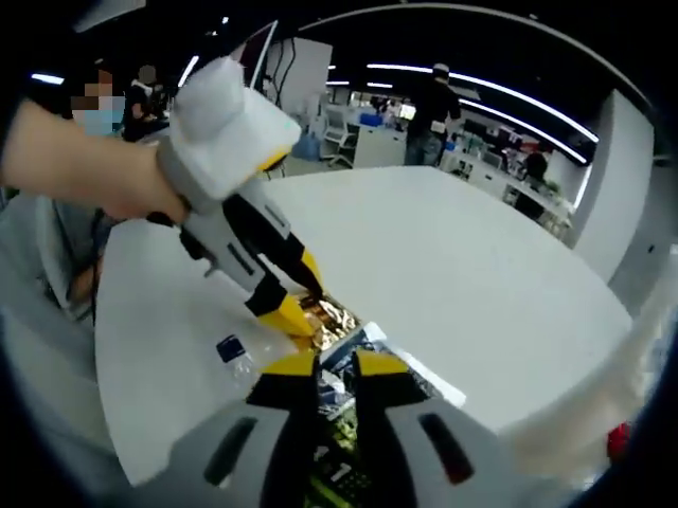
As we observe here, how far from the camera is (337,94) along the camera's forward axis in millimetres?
4199

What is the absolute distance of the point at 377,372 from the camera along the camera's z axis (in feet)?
0.269

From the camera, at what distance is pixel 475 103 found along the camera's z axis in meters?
3.531

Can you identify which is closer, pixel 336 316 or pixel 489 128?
pixel 336 316

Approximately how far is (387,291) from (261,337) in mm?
141

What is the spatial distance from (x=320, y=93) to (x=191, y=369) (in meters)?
4.348

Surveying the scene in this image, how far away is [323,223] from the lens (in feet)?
1.118

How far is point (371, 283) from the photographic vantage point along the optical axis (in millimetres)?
249

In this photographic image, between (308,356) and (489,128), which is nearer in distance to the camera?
(308,356)

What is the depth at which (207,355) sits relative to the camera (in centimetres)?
14.7

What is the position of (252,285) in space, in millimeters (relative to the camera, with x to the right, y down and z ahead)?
(-57, 22, 143)

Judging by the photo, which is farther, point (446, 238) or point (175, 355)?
point (446, 238)

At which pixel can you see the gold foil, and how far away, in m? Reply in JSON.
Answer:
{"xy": [328, 311], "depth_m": 0.209}

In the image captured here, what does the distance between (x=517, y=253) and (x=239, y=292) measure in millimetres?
528

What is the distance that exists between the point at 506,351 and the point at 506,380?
0.129 ft

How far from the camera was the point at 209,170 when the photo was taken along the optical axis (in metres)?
0.095

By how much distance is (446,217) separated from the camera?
1.467 feet

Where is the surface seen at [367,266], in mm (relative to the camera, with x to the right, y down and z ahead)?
(37, 17, 272)

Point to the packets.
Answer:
(351,348)
